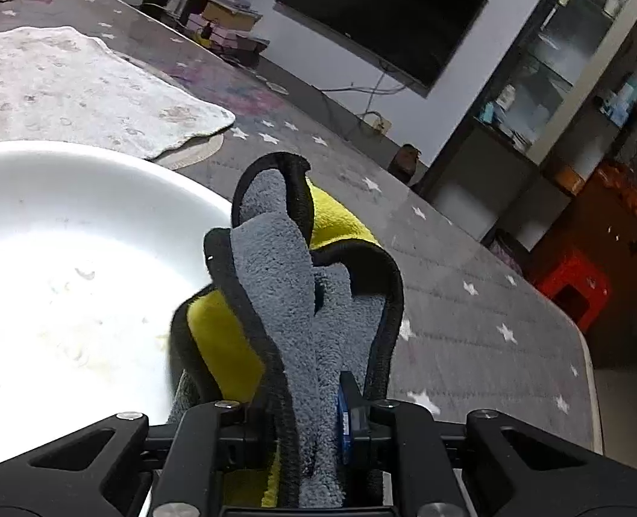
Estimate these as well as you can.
Question: How far is the surface at column 123, row 476 from where the picture was taken? In centimetres, please. Number only.
Answer: 6.8

Question: Checking: how far is the surface at column 234, row 429 from my camera right now? In centimetres, please. Number only.
Answer: 9.0

Question: Given the surface at column 569, row 303 and the surface at column 12, row 272, return the one closer to the camera.
Answer: surface at column 12, row 272

Question: the camera and the surface at column 295, row 140 more than 30 cm apart? Reply YES or NO.
Answer: YES

Question: How far is the surface at column 393, row 416 from where the picture was taken? In centimetres, please. Number only.
Answer: 9.1

Question: How far does the camera sit from the surface at column 400, row 191? In centimetres, please. Number only.
Answer: 54.3

